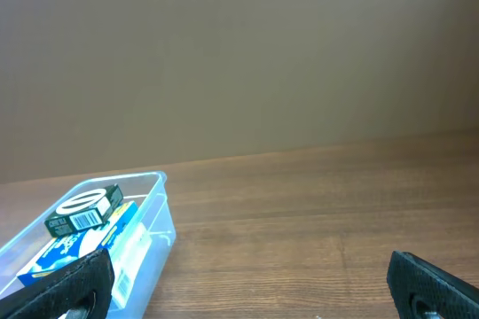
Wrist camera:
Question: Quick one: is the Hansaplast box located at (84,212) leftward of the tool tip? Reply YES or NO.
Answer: YES

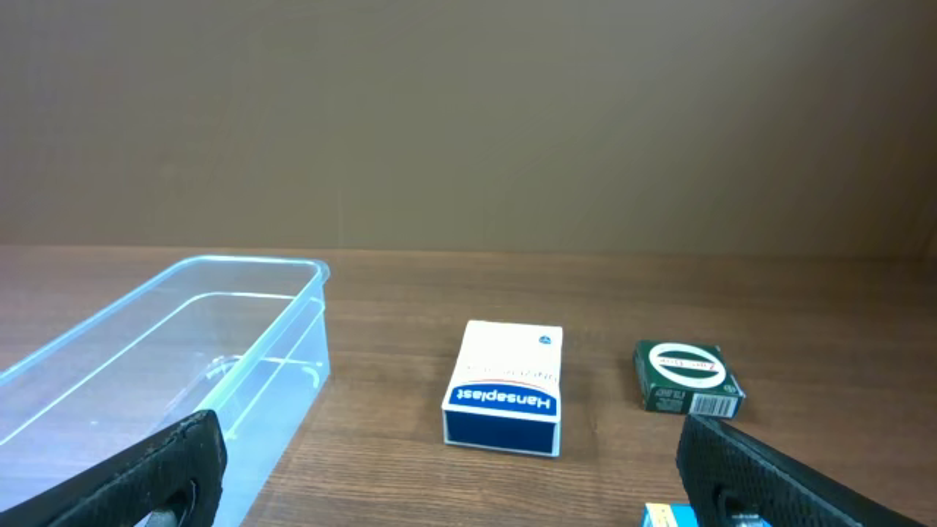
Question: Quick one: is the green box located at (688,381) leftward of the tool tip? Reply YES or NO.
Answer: NO

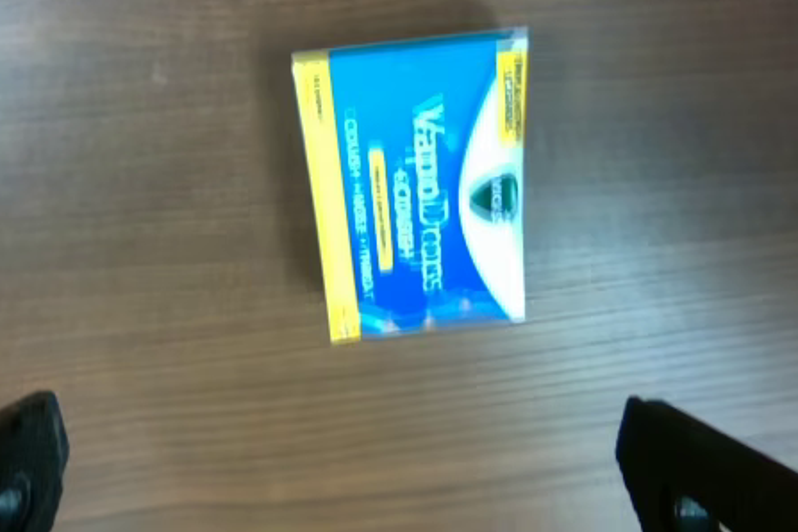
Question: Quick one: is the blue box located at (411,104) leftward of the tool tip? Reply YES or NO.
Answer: NO

